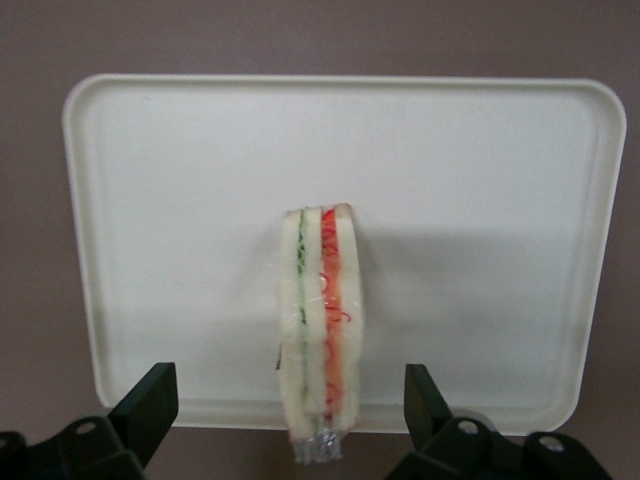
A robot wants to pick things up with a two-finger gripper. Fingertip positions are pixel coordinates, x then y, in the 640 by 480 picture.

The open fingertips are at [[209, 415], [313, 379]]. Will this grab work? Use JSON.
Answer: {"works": false, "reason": "finger_hits_object"}

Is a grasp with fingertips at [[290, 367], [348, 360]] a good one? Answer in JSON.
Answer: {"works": false, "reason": "too_narrow"}

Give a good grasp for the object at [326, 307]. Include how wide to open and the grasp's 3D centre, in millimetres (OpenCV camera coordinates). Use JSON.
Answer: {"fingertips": [[247, 369], [392, 357]], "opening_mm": 86, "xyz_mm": [-2, 70, 227]}

